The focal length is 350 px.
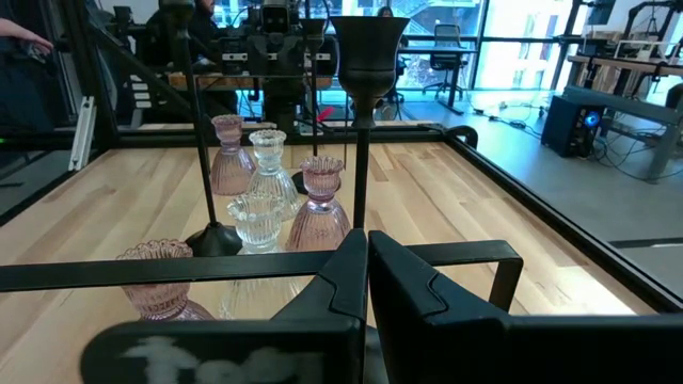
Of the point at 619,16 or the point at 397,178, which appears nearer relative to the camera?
the point at 397,178

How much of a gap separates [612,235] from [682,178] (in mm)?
1489

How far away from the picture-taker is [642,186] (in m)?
2.755

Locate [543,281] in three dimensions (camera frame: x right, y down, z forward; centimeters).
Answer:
(22.3, 9.3, 37.4)

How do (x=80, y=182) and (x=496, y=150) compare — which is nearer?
(x=80, y=182)

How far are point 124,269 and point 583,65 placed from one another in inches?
175.07

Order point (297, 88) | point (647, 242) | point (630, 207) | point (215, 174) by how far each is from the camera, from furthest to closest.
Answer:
1. point (630, 207)
2. point (647, 242)
3. point (297, 88)
4. point (215, 174)

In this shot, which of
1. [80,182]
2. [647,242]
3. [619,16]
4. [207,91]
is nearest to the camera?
[80,182]

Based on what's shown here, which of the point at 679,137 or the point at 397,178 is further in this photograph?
the point at 679,137

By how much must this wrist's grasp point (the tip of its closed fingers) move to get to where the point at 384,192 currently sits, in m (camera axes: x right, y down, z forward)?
(0.066, -0.021, 0.452)

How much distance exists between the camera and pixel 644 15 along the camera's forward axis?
3.134 m

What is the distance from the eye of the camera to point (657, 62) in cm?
267.1

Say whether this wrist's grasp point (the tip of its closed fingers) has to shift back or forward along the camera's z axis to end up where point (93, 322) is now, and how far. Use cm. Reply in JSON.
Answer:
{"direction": "forward", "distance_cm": 20.3}

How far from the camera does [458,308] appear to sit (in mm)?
63

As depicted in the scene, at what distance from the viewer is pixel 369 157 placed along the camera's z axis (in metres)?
0.704

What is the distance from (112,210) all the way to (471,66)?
5.261 meters

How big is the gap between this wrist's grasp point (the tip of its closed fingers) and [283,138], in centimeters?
30.1

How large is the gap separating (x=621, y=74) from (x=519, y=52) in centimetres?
170.4

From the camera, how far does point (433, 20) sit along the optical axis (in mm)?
4704

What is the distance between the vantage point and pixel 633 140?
3250 mm

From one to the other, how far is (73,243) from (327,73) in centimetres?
42.9

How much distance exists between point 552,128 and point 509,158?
60.8 cm

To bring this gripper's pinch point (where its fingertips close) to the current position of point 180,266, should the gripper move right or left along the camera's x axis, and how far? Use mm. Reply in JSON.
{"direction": "left", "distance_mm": 71}

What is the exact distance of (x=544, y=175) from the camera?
292.0 cm

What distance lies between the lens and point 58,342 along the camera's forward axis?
0.961 ft

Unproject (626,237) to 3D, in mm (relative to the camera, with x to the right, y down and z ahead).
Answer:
(1759, 260, 2100)

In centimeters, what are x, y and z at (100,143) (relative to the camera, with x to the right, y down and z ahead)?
(-48.1, -10.4, 70.7)
